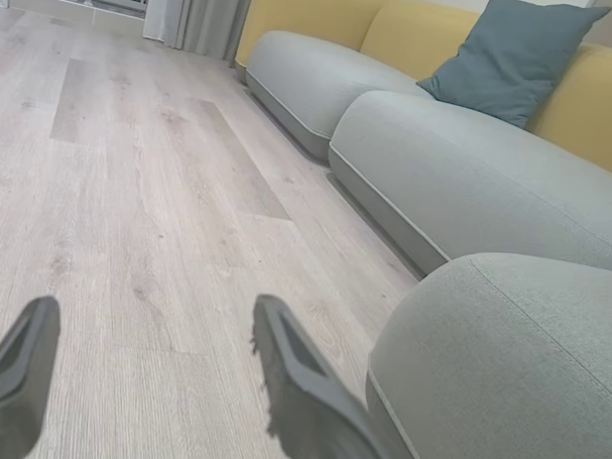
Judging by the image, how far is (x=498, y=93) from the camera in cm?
189.6

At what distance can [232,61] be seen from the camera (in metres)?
3.608

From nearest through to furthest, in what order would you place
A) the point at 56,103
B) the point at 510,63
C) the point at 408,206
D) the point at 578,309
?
the point at 578,309, the point at 408,206, the point at 56,103, the point at 510,63

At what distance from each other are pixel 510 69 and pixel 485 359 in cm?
154.0

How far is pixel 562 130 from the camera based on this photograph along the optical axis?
1811 mm

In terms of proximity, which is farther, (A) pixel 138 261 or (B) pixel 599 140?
(B) pixel 599 140

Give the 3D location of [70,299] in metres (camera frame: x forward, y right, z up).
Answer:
(0.813, -0.416, -0.124)

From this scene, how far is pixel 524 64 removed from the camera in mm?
1886

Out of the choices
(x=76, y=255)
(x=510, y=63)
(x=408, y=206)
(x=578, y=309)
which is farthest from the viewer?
(x=510, y=63)

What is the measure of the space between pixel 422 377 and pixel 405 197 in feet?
2.894

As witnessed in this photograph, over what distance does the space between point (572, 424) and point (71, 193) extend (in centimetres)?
106.7

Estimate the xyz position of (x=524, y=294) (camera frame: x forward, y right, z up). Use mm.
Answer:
(632, 238, -74)

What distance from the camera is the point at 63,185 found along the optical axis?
116.5 cm

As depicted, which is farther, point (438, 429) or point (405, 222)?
point (405, 222)

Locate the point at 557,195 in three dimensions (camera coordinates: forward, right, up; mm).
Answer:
(1174, 499, 68)

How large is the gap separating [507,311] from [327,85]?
1517 millimetres

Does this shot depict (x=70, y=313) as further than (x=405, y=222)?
No

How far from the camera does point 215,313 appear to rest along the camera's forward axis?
949 millimetres

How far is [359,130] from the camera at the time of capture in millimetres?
1762

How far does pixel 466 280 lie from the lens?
26.82 inches

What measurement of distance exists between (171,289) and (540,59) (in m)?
1.513

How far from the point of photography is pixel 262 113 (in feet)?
8.230

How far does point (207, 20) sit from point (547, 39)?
2.322 m
